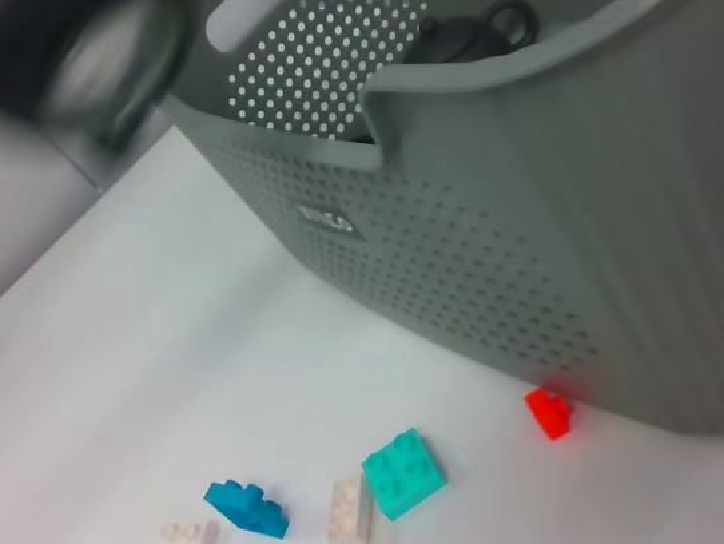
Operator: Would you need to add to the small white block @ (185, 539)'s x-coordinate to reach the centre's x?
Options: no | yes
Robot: yes
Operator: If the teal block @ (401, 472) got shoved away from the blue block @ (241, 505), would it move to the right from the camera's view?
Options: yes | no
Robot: yes
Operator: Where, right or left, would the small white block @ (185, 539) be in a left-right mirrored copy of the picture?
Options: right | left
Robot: right
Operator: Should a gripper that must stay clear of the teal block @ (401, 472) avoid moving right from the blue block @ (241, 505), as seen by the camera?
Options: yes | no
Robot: yes
